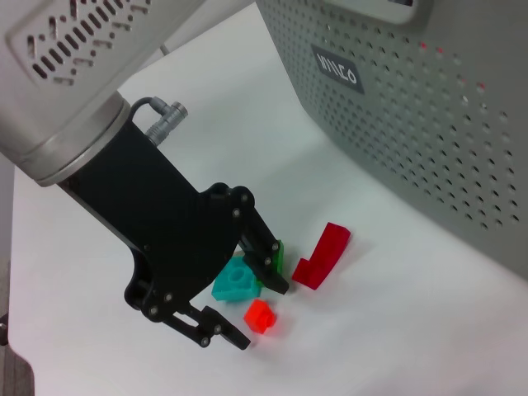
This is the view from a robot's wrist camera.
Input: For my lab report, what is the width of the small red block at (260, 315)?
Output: Something like 1.8 cm.
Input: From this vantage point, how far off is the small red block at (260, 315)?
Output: Somewhere near 31.3 cm.
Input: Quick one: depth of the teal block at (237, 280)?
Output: Roughly 34.0 cm.
